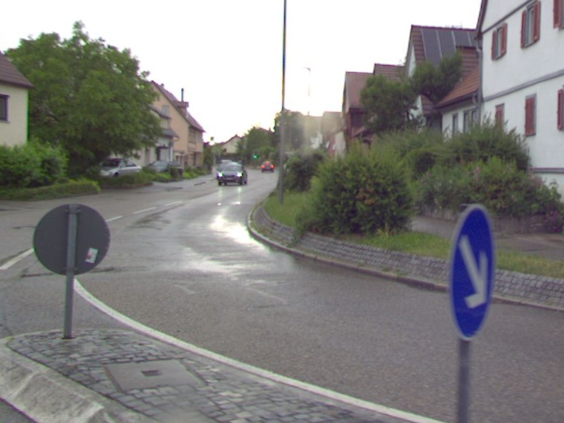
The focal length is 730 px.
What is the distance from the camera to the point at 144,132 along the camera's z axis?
1918 inches

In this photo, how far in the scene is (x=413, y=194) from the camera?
1497cm

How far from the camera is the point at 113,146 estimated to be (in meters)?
46.1

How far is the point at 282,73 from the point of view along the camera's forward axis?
23.9 meters

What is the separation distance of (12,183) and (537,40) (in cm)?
2184

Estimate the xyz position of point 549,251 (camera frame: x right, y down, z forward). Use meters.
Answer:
(4.94, 0.76, 12.94)

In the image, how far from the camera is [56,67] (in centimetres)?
4426

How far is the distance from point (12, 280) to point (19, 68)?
120 ft

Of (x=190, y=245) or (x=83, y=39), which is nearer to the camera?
(x=190, y=245)

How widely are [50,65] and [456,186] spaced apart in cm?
3257

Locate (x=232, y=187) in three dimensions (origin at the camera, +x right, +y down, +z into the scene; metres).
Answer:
(-3.50, -1.75, 56.24)

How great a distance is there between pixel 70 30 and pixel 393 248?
130 ft

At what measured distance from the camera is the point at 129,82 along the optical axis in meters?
47.9

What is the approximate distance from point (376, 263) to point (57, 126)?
3753 cm

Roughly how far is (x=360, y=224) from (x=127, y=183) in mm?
33052

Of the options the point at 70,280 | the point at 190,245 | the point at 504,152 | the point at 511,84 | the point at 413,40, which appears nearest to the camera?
the point at 70,280

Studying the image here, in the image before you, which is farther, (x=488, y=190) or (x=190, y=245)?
(x=190, y=245)

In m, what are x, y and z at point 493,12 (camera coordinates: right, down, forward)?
(6.95, -6.37, 22.81)

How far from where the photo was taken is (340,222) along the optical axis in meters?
15.0

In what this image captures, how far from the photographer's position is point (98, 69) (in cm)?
4685

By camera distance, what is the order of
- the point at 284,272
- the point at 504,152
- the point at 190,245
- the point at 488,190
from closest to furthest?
1. the point at 284,272
2. the point at 488,190
3. the point at 190,245
4. the point at 504,152

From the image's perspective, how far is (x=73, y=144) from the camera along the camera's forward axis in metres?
45.2

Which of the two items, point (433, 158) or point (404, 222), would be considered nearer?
point (404, 222)
